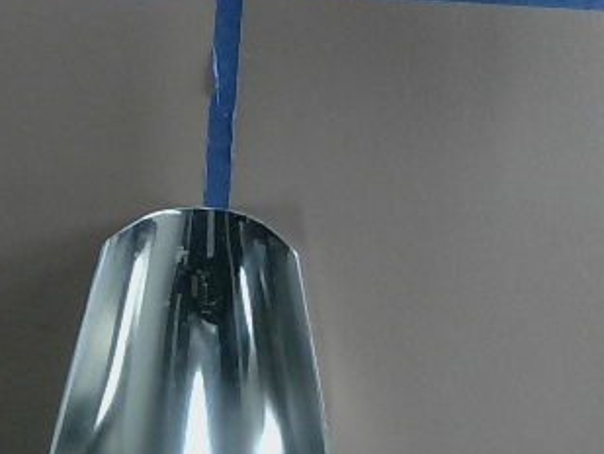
1. How far away from the viewer does the spot at (x=133, y=63) sit?
34.0cm.
2. Estimate the camera's range to the spot at (x=18, y=196).
34.3cm.
3. How far from the camera would you say the spot at (x=505, y=81) is?
34.4cm.
